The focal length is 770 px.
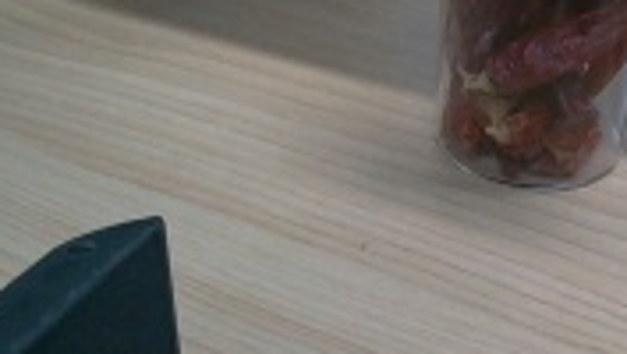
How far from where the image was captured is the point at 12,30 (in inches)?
13.26

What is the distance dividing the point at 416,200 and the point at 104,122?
0.371ft

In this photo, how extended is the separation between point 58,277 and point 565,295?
0.153 m

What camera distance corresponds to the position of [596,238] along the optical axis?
0.217 m

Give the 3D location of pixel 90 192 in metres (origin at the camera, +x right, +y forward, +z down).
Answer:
(-0.066, 0.248, 0.005)

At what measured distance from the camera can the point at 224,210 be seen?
0.237 metres

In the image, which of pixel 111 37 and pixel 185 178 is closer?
pixel 185 178

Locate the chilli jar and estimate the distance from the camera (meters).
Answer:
[561, 26], 0.208 meters

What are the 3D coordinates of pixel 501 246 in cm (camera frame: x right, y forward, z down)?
(5.4, 21.7, 2.0)

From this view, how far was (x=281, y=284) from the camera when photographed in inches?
8.28

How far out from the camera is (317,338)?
19.4 centimetres

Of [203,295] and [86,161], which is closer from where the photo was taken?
[203,295]

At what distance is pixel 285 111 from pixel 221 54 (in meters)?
0.050

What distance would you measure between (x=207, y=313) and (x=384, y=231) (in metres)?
0.055

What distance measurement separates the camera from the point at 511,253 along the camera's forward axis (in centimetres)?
21.4

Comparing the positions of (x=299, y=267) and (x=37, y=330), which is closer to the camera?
(x=37, y=330)

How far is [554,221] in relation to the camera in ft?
0.736

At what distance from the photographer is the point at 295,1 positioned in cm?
35.2
